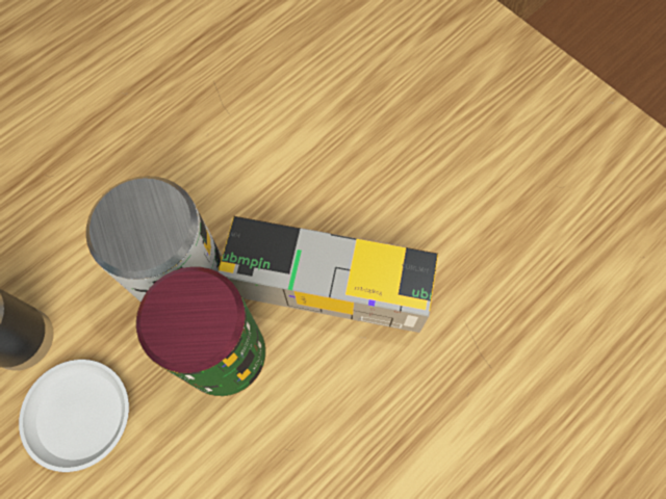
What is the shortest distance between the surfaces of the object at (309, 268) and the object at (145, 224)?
0.007 meters
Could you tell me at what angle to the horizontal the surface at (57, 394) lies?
0 deg
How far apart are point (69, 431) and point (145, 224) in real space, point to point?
0.180 meters
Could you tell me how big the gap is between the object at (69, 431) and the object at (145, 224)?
0.053 meters
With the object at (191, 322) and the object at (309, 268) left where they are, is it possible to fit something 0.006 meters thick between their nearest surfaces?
yes
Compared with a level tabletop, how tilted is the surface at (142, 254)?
0 deg
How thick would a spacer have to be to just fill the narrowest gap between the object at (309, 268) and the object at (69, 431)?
0.103 meters
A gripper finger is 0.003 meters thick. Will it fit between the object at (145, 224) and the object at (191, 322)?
yes
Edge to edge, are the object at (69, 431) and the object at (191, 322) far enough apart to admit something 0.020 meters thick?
yes
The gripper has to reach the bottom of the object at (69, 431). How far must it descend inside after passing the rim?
0.009 meters
